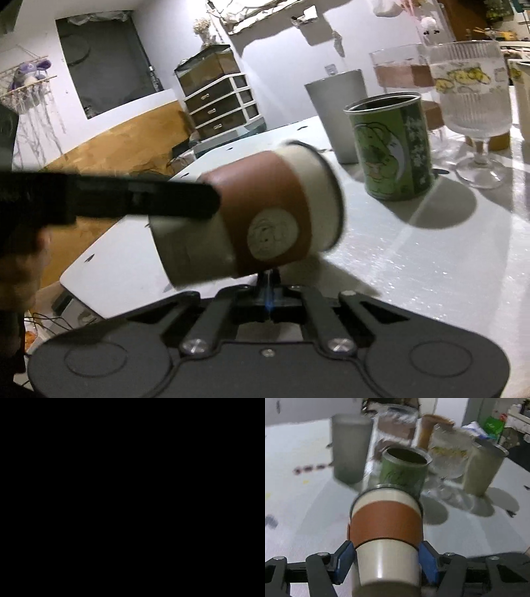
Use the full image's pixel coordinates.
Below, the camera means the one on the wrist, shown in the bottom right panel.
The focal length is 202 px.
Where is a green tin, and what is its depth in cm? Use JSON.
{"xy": [404, 469], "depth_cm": 26.5}
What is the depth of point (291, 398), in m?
0.994
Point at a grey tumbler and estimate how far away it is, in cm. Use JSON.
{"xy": [351, 448], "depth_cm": 30.7}
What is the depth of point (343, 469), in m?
0.331
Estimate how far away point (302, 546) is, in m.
0.222
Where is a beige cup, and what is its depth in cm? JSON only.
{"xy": [484, 467], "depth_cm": 33.8}
